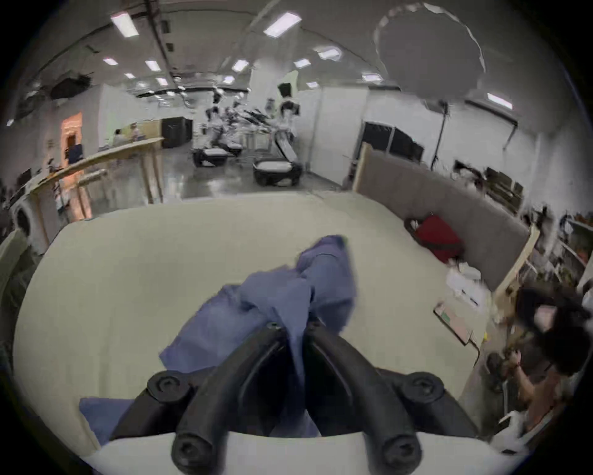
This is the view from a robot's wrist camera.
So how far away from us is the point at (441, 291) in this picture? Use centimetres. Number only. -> 45.6
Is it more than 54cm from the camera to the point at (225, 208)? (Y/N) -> Y.
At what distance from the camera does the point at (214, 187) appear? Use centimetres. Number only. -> 215.6
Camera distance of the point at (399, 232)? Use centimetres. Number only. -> 76.5
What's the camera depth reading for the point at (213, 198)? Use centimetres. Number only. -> 79.9
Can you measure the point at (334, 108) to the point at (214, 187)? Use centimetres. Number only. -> 234.2
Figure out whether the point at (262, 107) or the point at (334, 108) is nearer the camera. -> point at (334, 108)
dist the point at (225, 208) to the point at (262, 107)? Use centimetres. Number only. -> 538.8
